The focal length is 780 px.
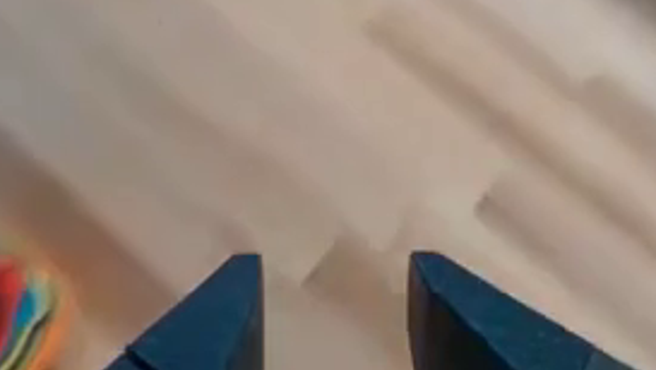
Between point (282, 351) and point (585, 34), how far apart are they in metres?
0.25

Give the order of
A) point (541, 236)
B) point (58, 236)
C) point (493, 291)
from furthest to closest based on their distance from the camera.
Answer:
point (541, 236) > point (58, 236) > point (493, 291)

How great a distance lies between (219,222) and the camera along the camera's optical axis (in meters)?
0.42

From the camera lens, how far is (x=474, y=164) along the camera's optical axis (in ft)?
1.44

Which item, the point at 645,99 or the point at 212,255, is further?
the point at 645,99

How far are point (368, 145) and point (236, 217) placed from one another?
8.4 cm

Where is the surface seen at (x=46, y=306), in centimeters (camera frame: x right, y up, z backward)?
(-12.6, -5.4, -34.3)

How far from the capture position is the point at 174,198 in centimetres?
41.9

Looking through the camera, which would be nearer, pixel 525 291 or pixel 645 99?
pixel 525 291

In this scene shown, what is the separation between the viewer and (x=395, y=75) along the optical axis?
0.45 meters

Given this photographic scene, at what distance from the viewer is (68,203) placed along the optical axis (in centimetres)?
41.2

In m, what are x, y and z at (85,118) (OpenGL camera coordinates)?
(-0.135, 0.037, -0.423)

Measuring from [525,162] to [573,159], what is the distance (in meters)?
0.03

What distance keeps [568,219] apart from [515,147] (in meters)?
0.05

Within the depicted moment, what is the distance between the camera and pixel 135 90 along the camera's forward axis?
429 millimetres

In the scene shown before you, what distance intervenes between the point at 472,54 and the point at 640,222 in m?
0.13

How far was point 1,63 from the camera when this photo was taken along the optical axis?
424mm

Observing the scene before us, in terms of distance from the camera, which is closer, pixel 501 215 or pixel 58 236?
pixel 58 236

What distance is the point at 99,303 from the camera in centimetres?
40.3

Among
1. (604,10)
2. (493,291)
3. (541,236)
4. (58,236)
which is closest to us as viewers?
(493,291)

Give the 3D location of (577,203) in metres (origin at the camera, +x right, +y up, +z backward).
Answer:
(0.137, -0.009, -0.441)

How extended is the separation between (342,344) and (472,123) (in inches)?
5.62

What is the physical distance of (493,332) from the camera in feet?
0.27
